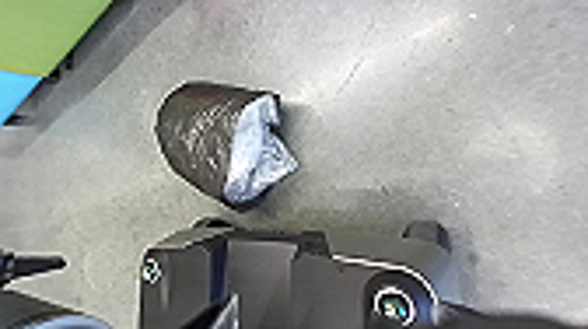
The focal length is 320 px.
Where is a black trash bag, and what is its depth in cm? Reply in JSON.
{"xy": [225, 152], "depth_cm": 72.3}
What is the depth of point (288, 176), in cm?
86.2
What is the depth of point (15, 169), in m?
1.769
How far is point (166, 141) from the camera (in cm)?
83.1
